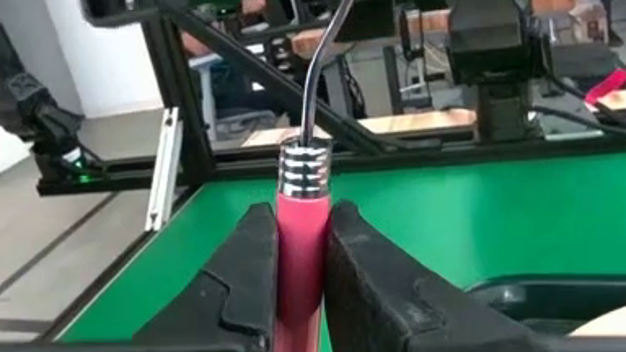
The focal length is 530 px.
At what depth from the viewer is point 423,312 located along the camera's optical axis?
66 mm

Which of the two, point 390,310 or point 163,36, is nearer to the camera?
point 390,310

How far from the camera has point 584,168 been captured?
0.538m

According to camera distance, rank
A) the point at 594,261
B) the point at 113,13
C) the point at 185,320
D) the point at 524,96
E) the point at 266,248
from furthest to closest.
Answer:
the point at 524,96, the point at 594,261, the point at 113,13, the point at 266,248, the point at 185,320

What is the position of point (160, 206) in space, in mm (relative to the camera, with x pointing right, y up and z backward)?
(-173, -34, -584)

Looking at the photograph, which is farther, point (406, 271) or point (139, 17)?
point (139, 17)

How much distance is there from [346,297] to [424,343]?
0.023 meters

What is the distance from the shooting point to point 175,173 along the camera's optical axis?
1.989 feet

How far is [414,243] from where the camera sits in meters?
0.471

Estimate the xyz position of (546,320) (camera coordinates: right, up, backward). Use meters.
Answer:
(0.141, -0.087, -0.340)

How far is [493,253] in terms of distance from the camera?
435mm

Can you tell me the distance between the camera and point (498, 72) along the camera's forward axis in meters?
0.520

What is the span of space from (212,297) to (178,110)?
0.578m

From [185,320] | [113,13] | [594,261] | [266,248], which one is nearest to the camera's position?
[185,320]

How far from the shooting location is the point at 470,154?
57.6 cm

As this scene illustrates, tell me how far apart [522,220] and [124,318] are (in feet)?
1.147

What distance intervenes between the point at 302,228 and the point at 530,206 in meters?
0.445

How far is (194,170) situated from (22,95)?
0.271m

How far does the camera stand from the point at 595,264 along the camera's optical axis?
40.1 cm

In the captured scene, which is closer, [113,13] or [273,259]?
[273,259]

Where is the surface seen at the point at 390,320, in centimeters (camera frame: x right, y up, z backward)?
(0.9, -1.7, -6.5)

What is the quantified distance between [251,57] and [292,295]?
49.8 cm

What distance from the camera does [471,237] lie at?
0.463 metres
